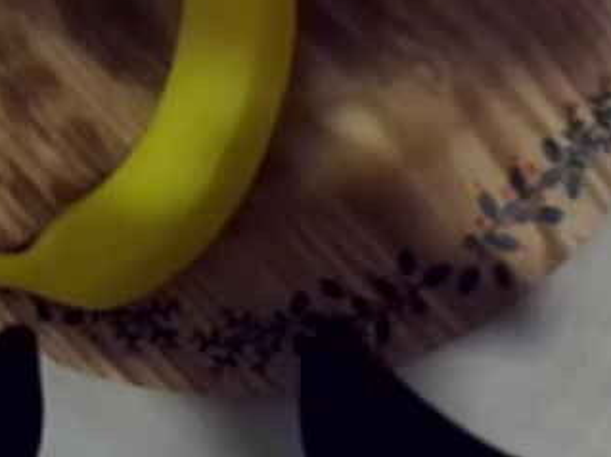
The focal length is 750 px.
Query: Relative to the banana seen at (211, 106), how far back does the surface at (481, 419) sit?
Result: 4.6 centimetres
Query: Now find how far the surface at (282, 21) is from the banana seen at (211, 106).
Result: 3.0 centimetres
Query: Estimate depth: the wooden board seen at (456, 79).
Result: 20.9 centimetres
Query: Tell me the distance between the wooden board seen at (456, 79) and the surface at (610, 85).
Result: 4.6 centimetres
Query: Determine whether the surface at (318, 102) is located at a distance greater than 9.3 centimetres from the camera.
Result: Yes
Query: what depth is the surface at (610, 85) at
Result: 20.2 centimetres
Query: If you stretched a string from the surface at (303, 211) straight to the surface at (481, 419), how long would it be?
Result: 8.9 centimetres
